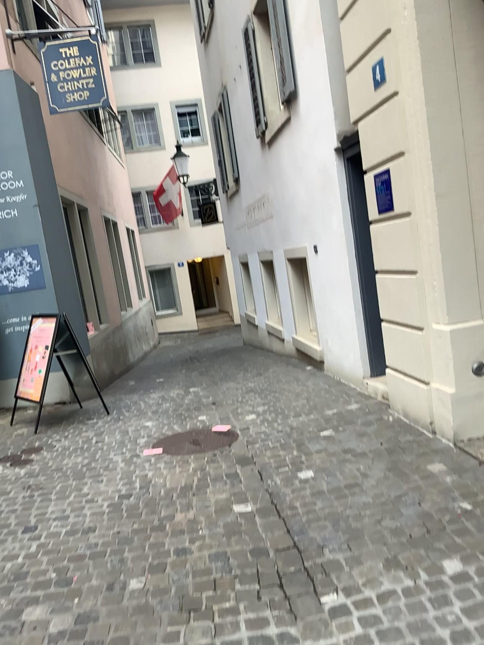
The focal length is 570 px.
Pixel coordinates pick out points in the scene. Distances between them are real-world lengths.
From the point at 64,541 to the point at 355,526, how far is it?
1.52 m

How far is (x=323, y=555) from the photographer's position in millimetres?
2641

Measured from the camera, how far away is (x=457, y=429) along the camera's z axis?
3617mm

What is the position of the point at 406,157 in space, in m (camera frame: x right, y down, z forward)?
(1.04, -1.04, 3.60)

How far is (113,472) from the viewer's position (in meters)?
4.06

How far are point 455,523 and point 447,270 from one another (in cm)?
152

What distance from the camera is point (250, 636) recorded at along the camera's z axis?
2175mm

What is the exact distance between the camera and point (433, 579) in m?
2.34

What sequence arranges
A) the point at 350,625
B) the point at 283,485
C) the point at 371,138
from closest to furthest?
the point at 350,625, the point at 283,485, the point at 371,138

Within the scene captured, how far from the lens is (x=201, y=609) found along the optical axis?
2.36m

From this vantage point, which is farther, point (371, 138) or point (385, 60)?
point (371, 138)

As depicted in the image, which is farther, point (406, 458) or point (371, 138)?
point (371, 138)

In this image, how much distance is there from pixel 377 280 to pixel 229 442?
1693mm

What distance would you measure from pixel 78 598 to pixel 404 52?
343 centimetres

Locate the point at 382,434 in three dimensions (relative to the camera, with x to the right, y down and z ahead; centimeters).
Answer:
(98, 78, 400)

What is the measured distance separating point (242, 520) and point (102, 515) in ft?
2.79

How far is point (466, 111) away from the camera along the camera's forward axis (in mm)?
3416

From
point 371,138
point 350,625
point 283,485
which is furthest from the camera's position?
point 371,138

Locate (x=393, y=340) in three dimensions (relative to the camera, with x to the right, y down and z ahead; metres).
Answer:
(1.11, 0.13, 4.19)

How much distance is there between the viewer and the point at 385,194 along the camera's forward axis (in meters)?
3.97

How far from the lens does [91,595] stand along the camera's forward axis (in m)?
2.53

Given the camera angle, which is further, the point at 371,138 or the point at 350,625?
the point at 371,138

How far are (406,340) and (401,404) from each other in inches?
21.4
